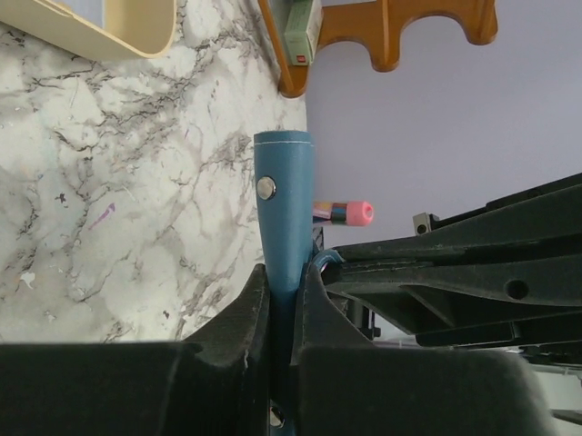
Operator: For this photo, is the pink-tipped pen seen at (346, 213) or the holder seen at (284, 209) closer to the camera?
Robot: the holder
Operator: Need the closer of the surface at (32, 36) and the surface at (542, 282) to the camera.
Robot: the surface at (542, 282)
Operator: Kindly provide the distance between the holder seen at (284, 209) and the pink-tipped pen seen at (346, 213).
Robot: about 55.1 centimeters
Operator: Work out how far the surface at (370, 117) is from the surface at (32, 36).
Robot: about 62.4 centimeters
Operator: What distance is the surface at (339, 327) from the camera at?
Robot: about 8.5 centimeters
